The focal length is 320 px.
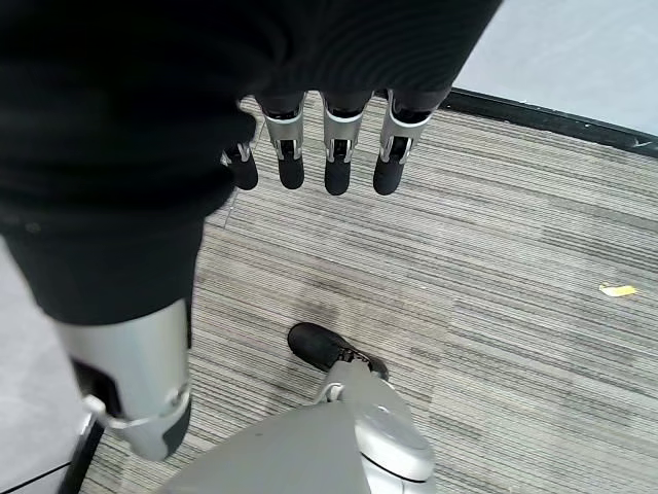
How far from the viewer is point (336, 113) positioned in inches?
5.45

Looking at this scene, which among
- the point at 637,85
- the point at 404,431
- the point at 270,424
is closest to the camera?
the point at 270,424

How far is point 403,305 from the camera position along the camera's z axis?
1.948 ft

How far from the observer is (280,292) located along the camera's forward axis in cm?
62.7

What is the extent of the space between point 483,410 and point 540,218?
0.361 m

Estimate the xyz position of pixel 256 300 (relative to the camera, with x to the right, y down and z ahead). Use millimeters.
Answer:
(-110, 71, 630)

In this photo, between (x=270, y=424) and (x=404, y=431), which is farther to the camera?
(x=404, y=431)

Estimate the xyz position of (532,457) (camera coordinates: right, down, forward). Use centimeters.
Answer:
(35.6, 31.5, 52.5)

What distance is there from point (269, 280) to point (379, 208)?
0.851ft

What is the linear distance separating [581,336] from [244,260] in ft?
2.037

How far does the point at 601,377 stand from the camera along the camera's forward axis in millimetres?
540

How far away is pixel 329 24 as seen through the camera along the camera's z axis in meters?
0.062

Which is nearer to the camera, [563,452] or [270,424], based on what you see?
[270,424]

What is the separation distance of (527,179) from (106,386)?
0.736 meters

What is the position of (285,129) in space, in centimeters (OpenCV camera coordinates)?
(-1.3, -6.1, 14.6)

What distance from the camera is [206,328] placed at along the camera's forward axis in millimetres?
630

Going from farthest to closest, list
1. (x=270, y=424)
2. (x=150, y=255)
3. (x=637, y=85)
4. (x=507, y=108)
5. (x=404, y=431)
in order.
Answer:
(x=507, y=108) → (x=637, y=85) → (x=404, y=431) → (x=270, y=424) → (x=150, y=255)

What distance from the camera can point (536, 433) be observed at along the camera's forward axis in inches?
20.94

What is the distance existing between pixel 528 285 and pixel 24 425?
849 millimetres

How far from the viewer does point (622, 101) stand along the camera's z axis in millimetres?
543

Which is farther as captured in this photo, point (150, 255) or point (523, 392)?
point (523, 392)

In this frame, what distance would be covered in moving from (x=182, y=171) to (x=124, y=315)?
0.032 meters

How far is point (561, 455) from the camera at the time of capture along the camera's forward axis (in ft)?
1.711
